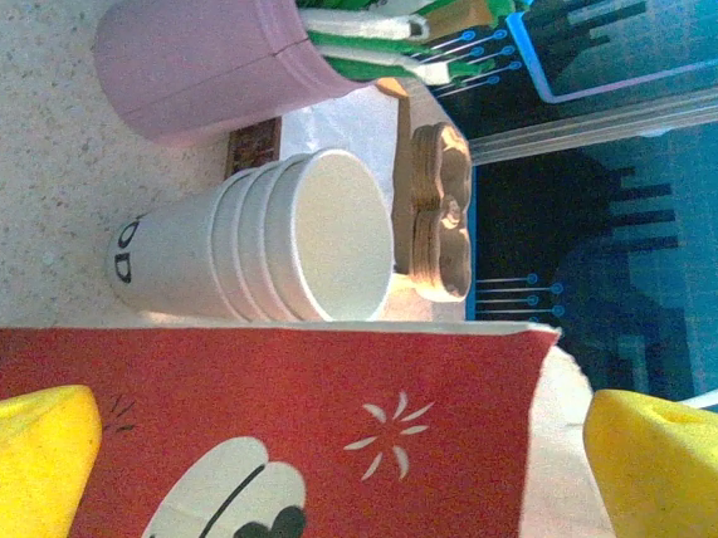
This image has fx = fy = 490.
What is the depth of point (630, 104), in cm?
78.7
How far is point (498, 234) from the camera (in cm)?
88.0
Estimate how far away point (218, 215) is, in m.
0.230
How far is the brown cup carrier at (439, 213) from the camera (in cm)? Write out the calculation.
Physical size ≈ 20.9 cm
Edges: (439, 123), (439, 301)
Size in the image = 301 - 123 = 178 px
Depth = focal length × physical size / size in the image = 490 × 20.9 / 178 = 57.5 cm
